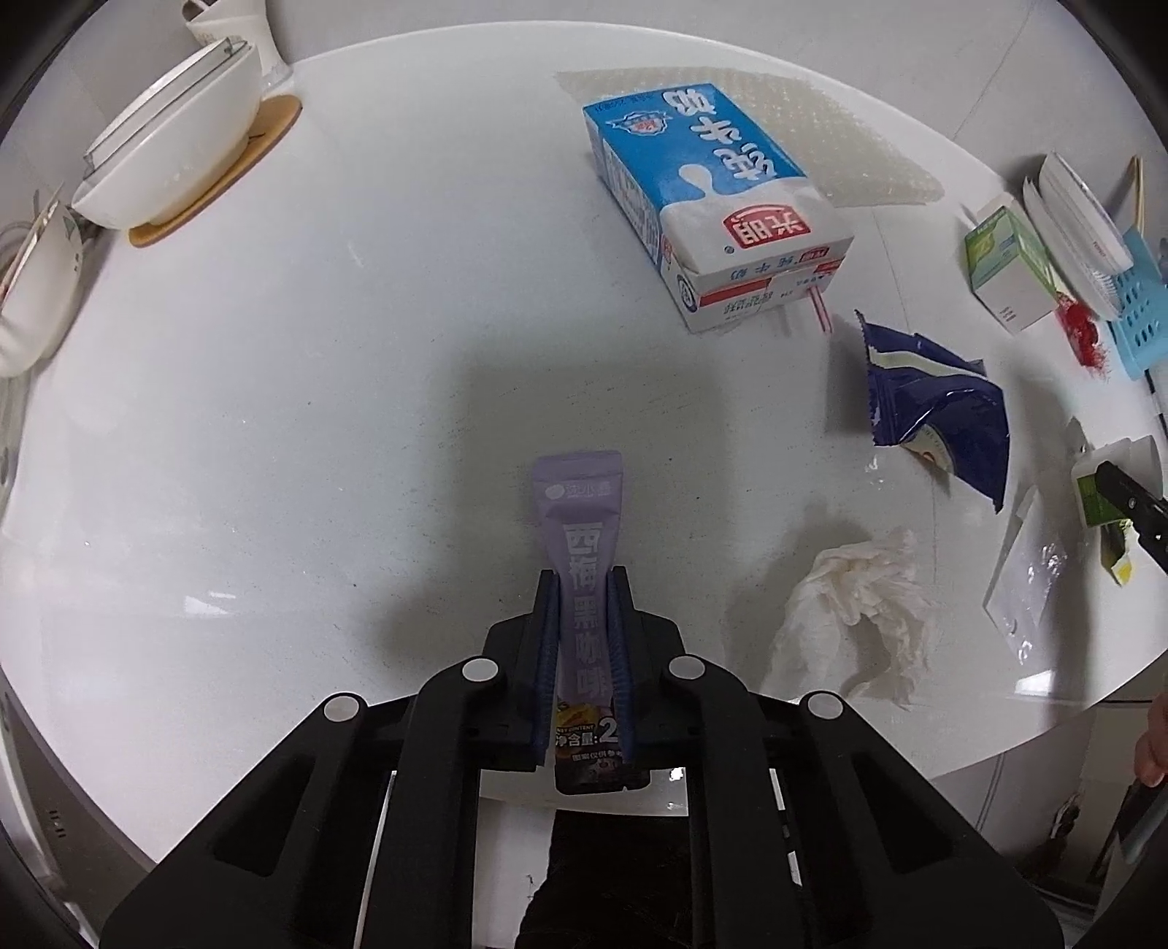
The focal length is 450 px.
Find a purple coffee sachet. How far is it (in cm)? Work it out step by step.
Location: (577, 489)
Edge pixels: (577, 453), (577, 703)
Size in the image = 703 - 453 = 250 px
Physical size ≈ 7.5 cm
Depth = focal length × physical size / size in the image = 450 × 7.5 / 250 = 13.5 cm
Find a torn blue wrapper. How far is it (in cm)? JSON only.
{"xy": [934, 403], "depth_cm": 11.7}
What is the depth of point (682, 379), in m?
0.158
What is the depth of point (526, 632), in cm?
9.0
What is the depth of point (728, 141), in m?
0.132
